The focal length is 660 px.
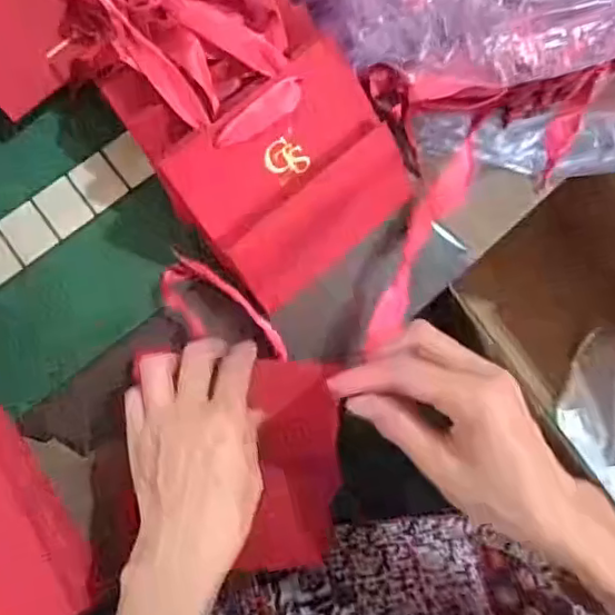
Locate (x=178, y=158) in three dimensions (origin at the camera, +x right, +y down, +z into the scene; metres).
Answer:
(-0.084, -0.097, 0.400)

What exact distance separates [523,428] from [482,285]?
92.8 cm

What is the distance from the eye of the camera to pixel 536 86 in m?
0.49

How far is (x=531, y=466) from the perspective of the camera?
0.36m

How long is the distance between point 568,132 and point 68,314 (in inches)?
14.63

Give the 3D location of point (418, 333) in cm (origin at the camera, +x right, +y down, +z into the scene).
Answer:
(5.8, 1.1, 37.5)

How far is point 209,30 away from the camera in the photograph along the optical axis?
1.277 ft

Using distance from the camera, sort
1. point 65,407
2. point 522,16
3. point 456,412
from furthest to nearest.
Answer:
1. point 65,407
2. point 522,16
3. point 456,412

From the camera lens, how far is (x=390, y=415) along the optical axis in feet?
1.23

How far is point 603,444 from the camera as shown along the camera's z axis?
38.43 inches

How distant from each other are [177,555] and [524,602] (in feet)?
0.94

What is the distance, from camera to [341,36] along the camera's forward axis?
409mm

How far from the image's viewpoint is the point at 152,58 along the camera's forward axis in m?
0.38

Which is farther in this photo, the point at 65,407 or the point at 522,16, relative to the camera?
the point at 65,407

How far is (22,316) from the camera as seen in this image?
44.2cm

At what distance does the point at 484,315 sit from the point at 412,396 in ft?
1.99

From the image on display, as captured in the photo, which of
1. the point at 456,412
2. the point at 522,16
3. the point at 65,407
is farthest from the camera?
the point at 65,407

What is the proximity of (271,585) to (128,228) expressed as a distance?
0.983 ft

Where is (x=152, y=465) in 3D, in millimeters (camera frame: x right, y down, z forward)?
(-90, 86, 374)

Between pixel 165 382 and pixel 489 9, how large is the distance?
301 mm

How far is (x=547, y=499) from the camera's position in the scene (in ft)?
1.18

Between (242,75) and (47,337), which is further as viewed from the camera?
(47,337)

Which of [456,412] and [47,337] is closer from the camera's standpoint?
[456,412]
